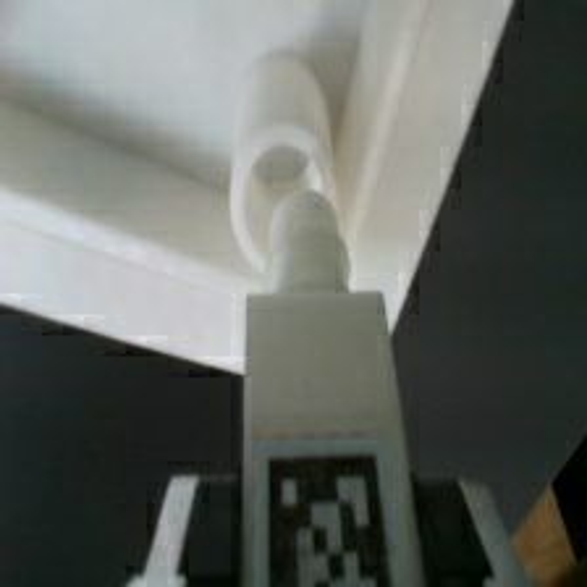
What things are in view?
A white panel with a hollow round socket, a white leg with a black-and-white marker, gripper fingers, and a bit of something wooden.
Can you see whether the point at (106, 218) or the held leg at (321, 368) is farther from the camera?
the point at (106, 218)
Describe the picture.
A gripper holds a white leg with a black-and-white marker on it, its rounded end at a hollow socket on a white panel, against a dark background.
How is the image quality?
The image is soft and a bit blurry, with blocky compression marks along some edges.
